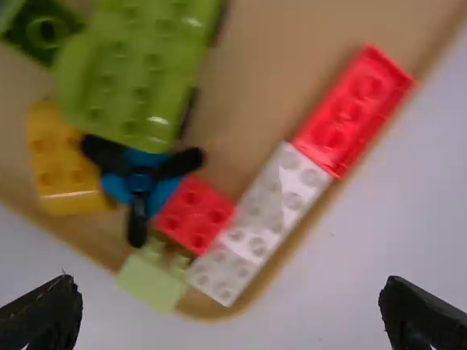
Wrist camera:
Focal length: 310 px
[request] Check whether the yellow studded block sits less than 2.1 inches away from the jaw tips. Reply YES or NO.
[reply] NO
[request] For a straight-on approach to the tan tray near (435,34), what lateral and vertical repositioning does the gripper need first? Round it.
[reply] 5 inches to the right / 3 inches up
[request] What distance lies between the white studded strip and the tips of the gripper? Round it.
[reply] 3 inches
[request] How far does the hand need to go straight ahead to be even with the tan tray? Round it.
[reply] 5 inches
[request] The distance from the gripper fingertips to the black propeller is what? Round it.
[reply] 3 inches
